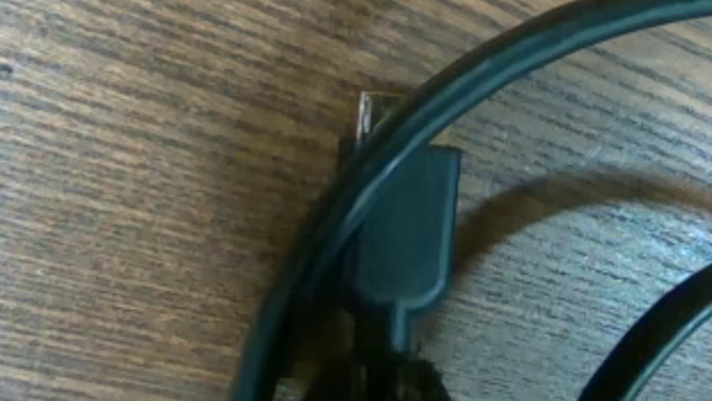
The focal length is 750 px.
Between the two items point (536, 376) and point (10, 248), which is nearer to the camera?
point (10, 248)

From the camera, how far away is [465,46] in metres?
0.098

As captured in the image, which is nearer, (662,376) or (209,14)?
(209,14)

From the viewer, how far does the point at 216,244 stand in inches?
3.82

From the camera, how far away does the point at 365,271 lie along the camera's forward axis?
0.312 feet

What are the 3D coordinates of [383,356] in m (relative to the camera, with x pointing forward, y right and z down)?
(0.097, 0.004, 0.020)

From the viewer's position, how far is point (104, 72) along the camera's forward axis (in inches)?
3.45

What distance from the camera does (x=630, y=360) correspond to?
117 millimetres

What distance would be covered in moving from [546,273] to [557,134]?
0.84 inches

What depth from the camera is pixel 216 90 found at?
9.1cm

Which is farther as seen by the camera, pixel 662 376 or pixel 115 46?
pixel 662 376

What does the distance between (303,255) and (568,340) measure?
47mm

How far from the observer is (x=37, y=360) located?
95mm

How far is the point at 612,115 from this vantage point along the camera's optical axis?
0.351 ft

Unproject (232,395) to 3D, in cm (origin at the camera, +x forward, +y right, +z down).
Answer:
(10.2, -1.6, 2.6)

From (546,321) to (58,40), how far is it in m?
0.079

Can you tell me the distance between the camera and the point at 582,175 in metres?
0.108

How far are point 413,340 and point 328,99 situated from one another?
0.110ft

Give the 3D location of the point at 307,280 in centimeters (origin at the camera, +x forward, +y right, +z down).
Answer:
(9.7, -0.6, 1.0)
